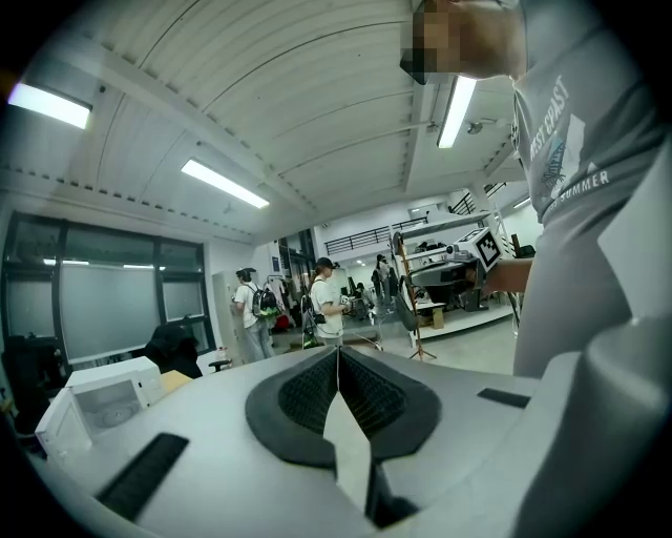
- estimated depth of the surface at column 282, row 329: 130 inches
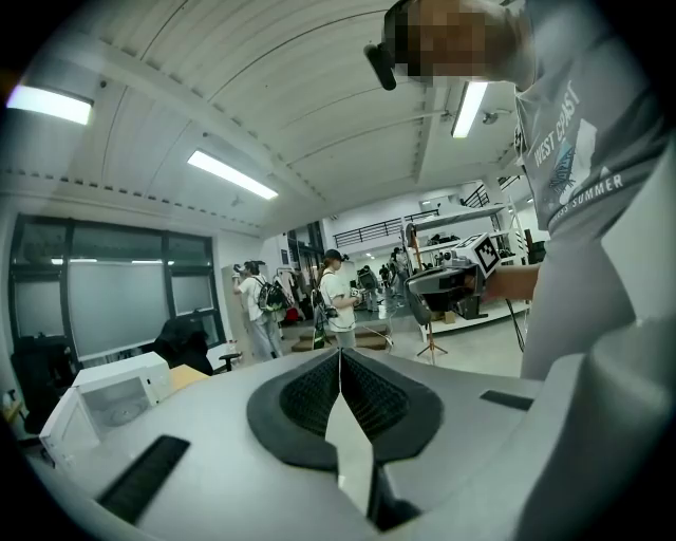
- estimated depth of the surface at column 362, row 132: 59 inches
